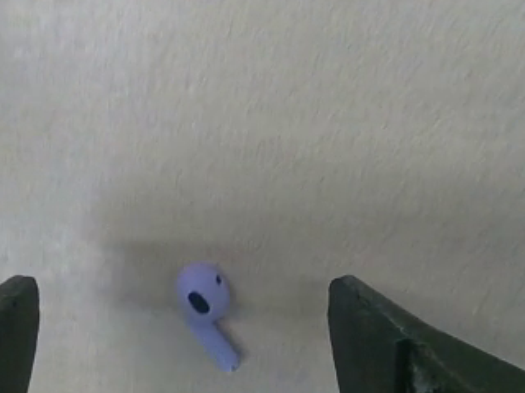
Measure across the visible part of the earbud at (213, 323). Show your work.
True size ≈ 3.1 cm
Opposite edges: (194, 265), (229, 370)
Size in pixels = √((229 − 194)² + (370 − 265)²) = 111 px
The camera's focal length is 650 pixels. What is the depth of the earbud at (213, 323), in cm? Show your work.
Depth = focal length × true size ÷ size in pixels = 650 × 3.1 ÷ 111 = 18.2 cm
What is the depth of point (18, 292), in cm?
13.3
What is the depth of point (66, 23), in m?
0.16
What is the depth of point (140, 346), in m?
0.18
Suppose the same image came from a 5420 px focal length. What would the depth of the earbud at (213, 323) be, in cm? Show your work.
Depth = focal length × true size ÷ size in pixels = 5420 × 3.1 ÷ 111 = 151.4 cm
